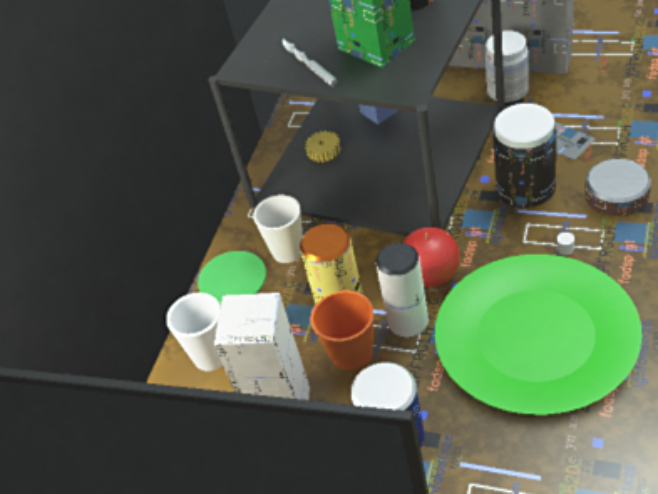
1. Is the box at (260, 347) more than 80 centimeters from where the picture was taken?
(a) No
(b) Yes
b
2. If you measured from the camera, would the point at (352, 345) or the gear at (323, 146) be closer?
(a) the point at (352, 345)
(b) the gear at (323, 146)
a
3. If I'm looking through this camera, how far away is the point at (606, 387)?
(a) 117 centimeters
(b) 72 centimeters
a
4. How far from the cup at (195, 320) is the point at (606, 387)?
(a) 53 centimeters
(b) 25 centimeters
a
